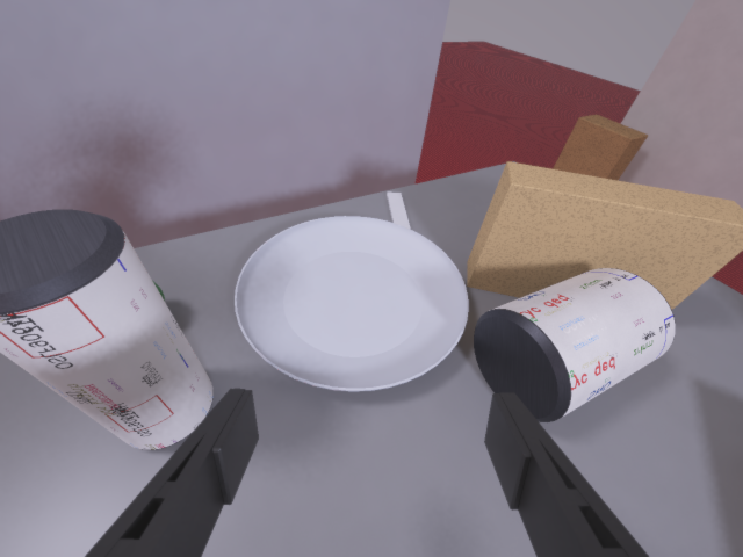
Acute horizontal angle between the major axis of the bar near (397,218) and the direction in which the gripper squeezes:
85°
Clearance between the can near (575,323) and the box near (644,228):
0.6cm
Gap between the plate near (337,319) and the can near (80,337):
3.1cm
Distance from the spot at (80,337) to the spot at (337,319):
16.6cm
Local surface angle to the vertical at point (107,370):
0°
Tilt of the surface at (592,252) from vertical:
0°
